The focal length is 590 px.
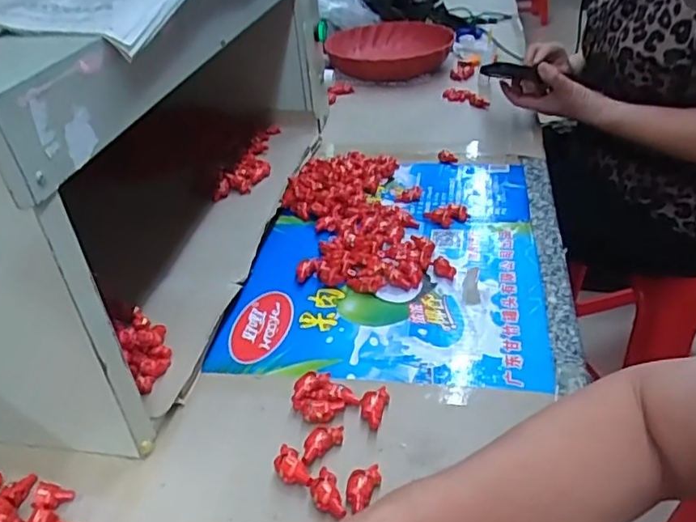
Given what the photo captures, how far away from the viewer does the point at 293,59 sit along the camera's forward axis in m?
0.815

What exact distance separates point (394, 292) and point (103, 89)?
12.34 inches

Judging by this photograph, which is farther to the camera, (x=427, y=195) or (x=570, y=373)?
(x=427, y=195)

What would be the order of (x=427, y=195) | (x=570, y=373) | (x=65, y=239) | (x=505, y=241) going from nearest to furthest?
(x=65, y=239), (x=570, y=373), (x=505, y=241), (x=427, y=195)

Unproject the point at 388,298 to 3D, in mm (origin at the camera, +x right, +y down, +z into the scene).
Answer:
(39, 36, 570)

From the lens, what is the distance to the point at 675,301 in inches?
41.98

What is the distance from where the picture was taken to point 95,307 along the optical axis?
37.7 cm

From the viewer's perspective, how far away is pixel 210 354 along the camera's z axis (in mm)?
519

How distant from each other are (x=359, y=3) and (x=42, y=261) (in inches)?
40.68

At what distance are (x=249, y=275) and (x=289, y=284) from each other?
0.044 metres

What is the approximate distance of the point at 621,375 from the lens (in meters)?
0.382

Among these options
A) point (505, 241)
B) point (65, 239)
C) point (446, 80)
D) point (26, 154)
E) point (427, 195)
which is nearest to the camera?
point (26, 154)

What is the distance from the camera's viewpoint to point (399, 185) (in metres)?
0.745

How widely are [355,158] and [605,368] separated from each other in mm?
1046

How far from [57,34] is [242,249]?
305 millimetres

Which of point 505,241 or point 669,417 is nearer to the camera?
point 669,417

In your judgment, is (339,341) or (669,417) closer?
(669,417)

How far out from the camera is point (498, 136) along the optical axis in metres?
0.912

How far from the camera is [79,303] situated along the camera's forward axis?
36.3cm

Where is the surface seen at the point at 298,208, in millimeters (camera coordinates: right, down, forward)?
(-59, -62, 699)

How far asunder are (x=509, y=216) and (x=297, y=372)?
324mm

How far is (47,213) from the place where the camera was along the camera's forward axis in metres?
0.327

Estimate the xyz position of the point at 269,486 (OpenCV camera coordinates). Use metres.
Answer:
(-0.055, 0.157, 0.411)
